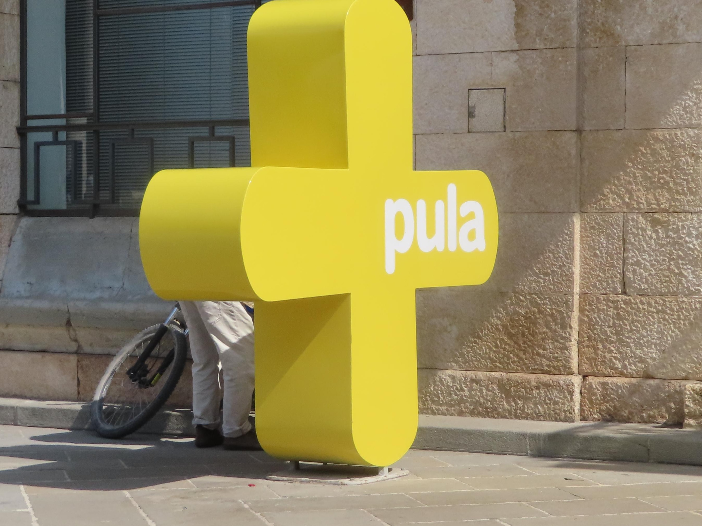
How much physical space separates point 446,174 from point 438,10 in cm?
159

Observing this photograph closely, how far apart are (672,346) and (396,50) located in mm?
2449

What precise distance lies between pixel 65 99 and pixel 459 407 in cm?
420

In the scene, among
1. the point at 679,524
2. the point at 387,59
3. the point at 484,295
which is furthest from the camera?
the point at 484,295

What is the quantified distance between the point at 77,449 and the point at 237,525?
278 cm

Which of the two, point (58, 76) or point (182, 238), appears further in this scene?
point (58, 76)

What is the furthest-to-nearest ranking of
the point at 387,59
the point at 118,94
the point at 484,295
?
the point at 118,94 → the point at 484,295 → the point at 387,59

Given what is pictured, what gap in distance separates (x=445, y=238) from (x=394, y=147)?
0.67 meters

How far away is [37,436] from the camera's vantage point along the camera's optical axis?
10.1 meters

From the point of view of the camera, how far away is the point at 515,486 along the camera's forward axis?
25.8ft

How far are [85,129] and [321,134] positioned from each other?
4478mm

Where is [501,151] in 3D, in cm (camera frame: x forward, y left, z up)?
(943, -90, 67)

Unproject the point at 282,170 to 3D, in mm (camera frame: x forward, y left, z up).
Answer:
(7014, 298, 407)

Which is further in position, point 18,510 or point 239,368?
point 239,368

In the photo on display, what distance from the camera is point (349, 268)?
24.7 feet

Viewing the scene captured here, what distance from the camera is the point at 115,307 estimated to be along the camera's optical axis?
416 inches

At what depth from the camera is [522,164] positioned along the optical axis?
937cm

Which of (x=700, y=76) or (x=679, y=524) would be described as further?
(x=700, y=76)

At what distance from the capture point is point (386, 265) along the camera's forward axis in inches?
309

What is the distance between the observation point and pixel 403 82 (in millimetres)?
8135

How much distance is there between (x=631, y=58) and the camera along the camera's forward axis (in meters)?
9.07

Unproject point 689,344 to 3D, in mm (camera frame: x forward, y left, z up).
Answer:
(8965, -1950, -466)

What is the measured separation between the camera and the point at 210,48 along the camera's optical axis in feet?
37.2
